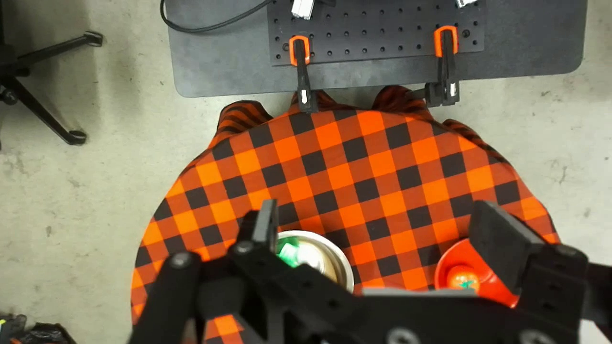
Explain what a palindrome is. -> A palindrome is a word or phrase that reads the same forwards and backwards.
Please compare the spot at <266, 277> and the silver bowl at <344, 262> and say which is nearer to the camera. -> the spot at <266, 277>
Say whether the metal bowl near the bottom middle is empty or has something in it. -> The metal bowl has something in it.
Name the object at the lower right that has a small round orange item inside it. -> A red bowl
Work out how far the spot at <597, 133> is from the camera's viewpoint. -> around 1352 mm
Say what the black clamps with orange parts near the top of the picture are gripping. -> The edge of the dark table
